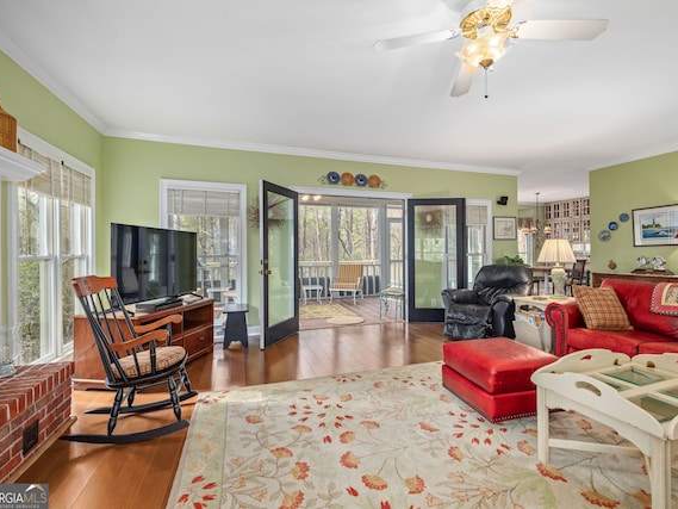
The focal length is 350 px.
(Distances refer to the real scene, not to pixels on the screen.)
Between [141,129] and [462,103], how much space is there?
3631mm

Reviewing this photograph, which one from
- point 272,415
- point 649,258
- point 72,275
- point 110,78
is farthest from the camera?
point 649,258

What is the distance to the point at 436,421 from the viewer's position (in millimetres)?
2277

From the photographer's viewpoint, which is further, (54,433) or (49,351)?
(49,351)

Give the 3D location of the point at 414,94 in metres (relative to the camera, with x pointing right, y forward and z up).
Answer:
(0.71, 3.20, 1.49)

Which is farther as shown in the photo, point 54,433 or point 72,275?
point 72,275

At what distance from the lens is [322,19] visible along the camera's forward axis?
7.21 feet

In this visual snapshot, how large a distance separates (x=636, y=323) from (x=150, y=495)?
3.69 m

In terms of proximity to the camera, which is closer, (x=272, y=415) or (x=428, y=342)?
(x=272, y=415)

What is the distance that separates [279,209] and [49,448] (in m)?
3.09

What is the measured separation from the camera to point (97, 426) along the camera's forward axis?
2.37 meters

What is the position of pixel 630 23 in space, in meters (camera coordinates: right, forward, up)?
(1.90, 2.16, 1.50)

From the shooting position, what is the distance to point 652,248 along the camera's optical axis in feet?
16.7

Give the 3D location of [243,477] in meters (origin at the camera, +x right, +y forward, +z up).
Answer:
(-0.48, 1.79, -1.14)

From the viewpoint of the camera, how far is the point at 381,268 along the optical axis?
8763 mm

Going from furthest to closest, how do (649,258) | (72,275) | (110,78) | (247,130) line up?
(649,258) > (247,130) > (72,275) > (110,78)

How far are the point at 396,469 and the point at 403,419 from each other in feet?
1.77

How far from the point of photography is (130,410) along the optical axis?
240 cm

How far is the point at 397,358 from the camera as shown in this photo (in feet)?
12.0

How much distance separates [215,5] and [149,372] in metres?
2.29

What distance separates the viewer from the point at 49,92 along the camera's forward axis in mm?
3047

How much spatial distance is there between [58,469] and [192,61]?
9.06ft

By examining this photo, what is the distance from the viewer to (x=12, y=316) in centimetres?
254
